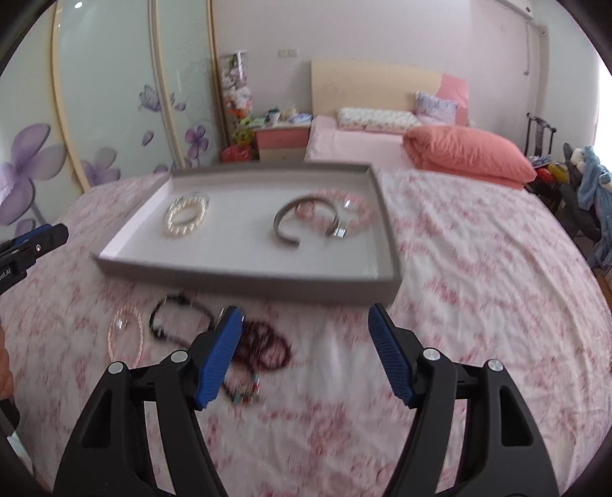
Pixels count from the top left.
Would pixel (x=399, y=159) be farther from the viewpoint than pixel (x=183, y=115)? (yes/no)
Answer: no
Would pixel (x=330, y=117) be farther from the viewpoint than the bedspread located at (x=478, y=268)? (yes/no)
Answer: yes
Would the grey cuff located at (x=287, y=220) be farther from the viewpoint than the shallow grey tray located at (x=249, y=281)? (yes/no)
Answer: yes
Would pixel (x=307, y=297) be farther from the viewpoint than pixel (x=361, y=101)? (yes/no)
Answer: no
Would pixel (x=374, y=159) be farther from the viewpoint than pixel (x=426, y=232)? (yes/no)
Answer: yes
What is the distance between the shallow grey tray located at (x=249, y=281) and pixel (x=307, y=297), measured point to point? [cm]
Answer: 4.5 cm
